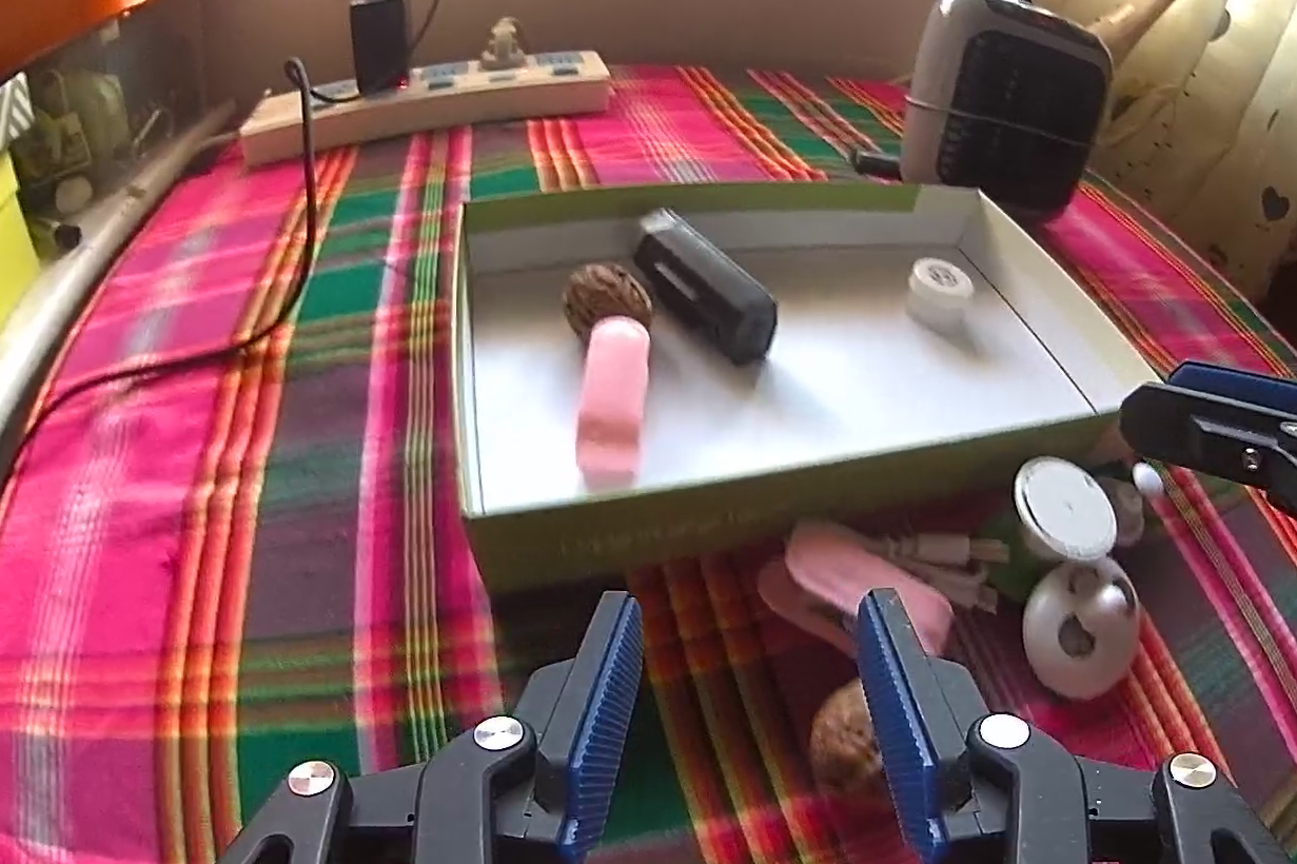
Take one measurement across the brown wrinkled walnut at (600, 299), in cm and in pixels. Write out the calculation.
Physical span ≈ 2.8 cm
Edge pixels: (564, 308), (645, 289)
Span in the image = sqrt((645 - 564)^2 + (308 - 289)^2) = 83 px
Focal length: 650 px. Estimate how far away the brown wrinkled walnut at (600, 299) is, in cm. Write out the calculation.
Distance from the camera = focal length * physical span / span in the image = 650 * 2.8 / 83 = 21.9 cm
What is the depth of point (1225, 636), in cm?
17.9
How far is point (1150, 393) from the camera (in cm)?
13.7
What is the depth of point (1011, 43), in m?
0.272
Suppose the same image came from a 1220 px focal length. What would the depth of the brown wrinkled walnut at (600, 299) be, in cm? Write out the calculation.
Distance from the camera = focal length * physical span / span in the image = 1220 * 2.8 / 83 = 41.2 cm
